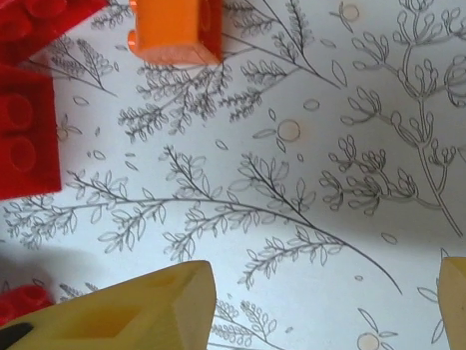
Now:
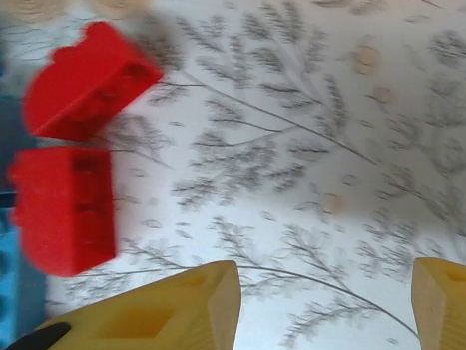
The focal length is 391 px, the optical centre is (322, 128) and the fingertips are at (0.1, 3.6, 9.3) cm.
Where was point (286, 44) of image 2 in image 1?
out of view
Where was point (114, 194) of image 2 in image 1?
[57, 125]
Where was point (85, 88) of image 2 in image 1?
out of view
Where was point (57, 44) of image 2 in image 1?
out of view
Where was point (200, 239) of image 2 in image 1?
[149, 171]
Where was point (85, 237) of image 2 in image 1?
[15, 162]
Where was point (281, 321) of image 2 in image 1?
[239, 258]
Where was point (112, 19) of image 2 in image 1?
out of view
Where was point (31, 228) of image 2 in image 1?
out of view
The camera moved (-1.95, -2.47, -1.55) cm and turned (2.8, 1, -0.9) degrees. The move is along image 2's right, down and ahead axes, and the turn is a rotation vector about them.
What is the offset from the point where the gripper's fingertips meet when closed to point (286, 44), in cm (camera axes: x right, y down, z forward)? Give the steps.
Match in image 1: out of view, so can't triangulate
Depth ~ 18.1 cm
Right of the camera = (x - centre x) * depth / focal length = (286 - 322) * 18.1 / 391 = -1.7 cm
Down from the camera = (y - centre y) * depth / focal length = (44 - 128) * 18.1 / 391 = -3.9 cm
Offset = (right, down, depth) - fingertips = (-1.7, -3.9, 18.1) - (0.1, 3.6, 9.3) = (-1.8, -7.5, 8.8) cm
Would the fingertips close on that exact spot? no
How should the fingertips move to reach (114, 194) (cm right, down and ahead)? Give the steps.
Match in image 1: (57, 125)
Lens distortion: small
With the camera's turn undone = (57, 125) rotated by (-2.8, -1, 0.9) degrees = (47, 140)
Disparity in x = 47 - 114 = -67 px
Pixels from centre = 47 - 322 = -275 px
Depth = (focal length * move right - pixels from centre * move ahead) / disparity = (391 * (-1.95) - (-275) * (-1.55)) / (-67) = (-762.45 - 426.25) / (-67) = -1188.7 / (-67) = 17.7 cm
Right of the camera = (x - centre x) * depth / focal length = (114 - 322) * 17.7 / 391 = -9.4 cm
Down from the camera = (y - centre y) * depth / focal length = (194 - 128) * 17.7 / 391 = 3.0 cm
Offset = (right, down, depth) - fingertips = (-9.4, 3.0, 17.7) - (0.1, 3.6, 9.3) = (-9.5, -0.6, 8.4) cm
Would the fingertips close on that exact spot? no
